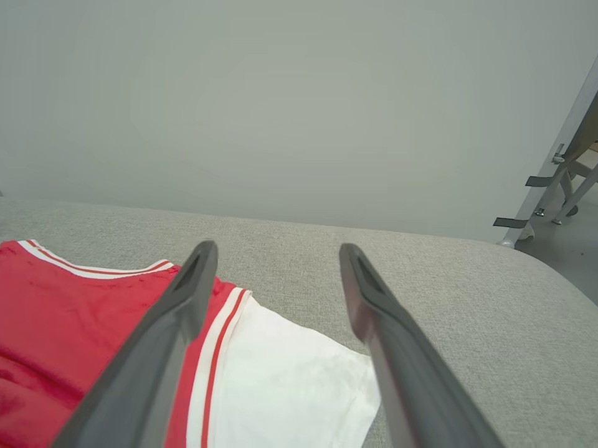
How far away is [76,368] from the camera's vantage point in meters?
0.177

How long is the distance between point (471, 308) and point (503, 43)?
17.23 inches

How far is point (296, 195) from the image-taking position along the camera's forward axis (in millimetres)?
637

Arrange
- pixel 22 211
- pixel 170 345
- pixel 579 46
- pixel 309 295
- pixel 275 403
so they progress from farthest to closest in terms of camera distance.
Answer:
1. pixel 579 46
2. pixel 22 211
3. pixel 309 295
4. pixel 275 403
5. pixel 170 345

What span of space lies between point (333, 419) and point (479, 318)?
0.180 meters

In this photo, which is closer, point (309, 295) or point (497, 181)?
point (309, 295)

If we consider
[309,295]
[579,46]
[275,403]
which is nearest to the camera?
[275,403]

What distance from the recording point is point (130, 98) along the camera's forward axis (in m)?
0.537

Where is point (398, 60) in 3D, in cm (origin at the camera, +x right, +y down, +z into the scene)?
(16.0, -26.5, 50.9)

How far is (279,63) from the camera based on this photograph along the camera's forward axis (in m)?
0.507

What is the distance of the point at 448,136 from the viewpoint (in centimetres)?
57.5

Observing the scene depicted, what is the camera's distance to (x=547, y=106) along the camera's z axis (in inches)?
21.50

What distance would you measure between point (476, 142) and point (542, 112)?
110mm

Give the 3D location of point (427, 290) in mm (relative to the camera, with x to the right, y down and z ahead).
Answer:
(127, 66, 318)

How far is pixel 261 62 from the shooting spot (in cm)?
50.7

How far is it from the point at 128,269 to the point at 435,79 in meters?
0.539

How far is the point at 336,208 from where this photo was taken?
0.653 m

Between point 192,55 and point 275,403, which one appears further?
point 192,55

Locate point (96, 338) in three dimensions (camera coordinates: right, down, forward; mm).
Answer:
(-144, 83, 203)

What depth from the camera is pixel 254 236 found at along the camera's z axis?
366mm

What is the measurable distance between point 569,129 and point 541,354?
0.489m

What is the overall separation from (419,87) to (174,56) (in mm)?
419

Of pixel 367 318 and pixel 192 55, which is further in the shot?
pixel 192 55
